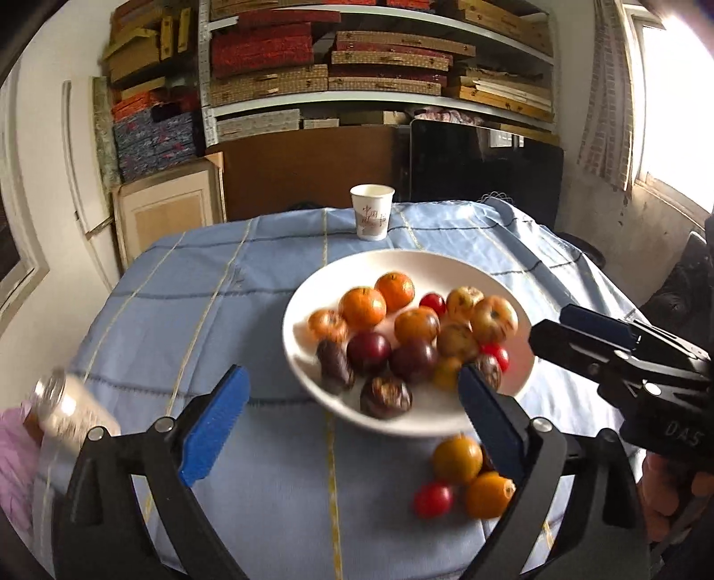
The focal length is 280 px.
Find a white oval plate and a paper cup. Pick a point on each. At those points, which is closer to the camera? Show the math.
White oval plate: pixel (437, 413), depth ≈ 20.2 cm
Paper cup: pixel (370, 200), depth ≈ 42.1 cm
Comparison: 20.2 < 42.1
Closer to the camera: white oval plate
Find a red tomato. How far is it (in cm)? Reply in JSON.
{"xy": [435, 498], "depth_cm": 13.7}
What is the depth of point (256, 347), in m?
0.277
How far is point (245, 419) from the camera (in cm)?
21.0
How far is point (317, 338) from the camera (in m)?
0.251
